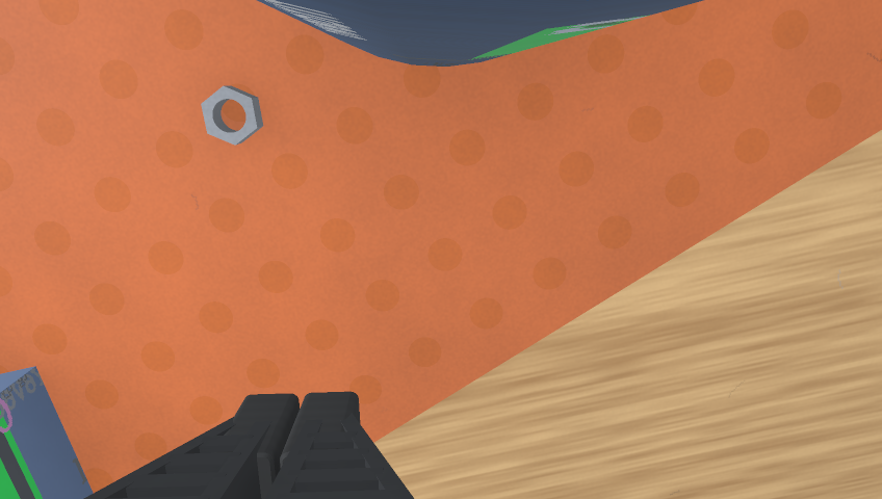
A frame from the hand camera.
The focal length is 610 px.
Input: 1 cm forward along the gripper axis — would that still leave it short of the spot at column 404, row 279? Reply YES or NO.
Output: YES
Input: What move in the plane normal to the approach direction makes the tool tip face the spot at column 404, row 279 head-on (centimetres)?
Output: right: 1.8 cm / up: 2.0 cm
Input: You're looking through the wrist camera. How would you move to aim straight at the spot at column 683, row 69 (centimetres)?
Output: right: 7.4 cm / up: 6.3 cm
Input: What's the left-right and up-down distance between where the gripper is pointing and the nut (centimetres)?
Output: left: 1.7 cm / up: 5.3 cm
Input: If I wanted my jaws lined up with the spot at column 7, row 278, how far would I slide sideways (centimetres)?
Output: left: 6.5 cm
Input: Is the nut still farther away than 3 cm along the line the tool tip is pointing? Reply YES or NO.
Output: NO
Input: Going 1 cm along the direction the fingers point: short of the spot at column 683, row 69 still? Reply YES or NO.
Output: YES
